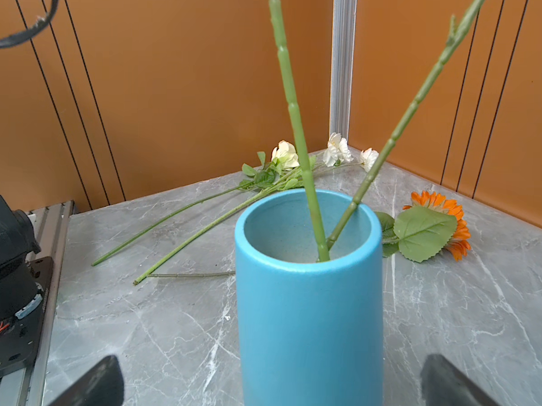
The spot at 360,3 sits 74.8cm from the camera.
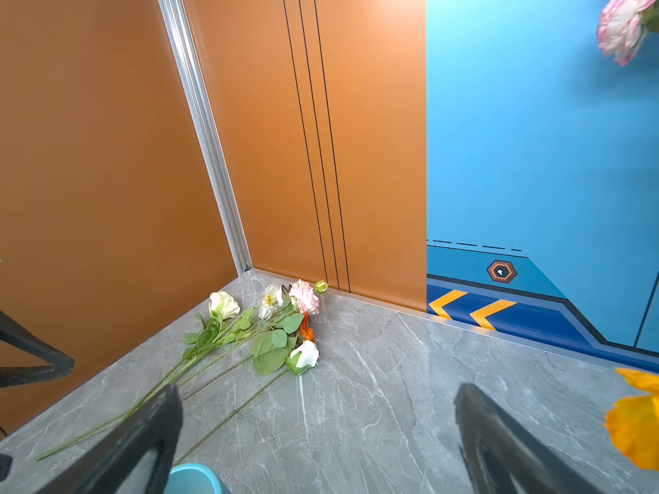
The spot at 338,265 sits 75.0cm from the camera.
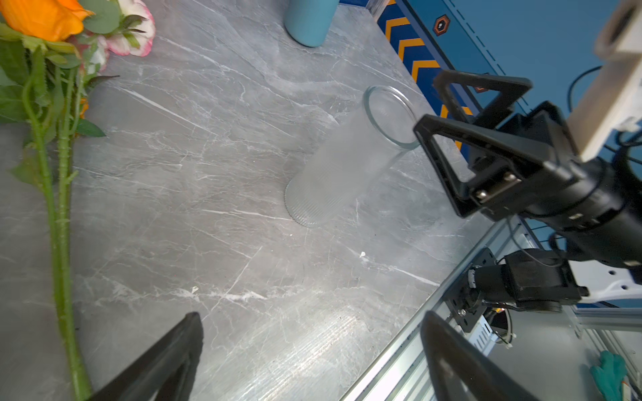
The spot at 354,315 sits 33.1cm from the camera.
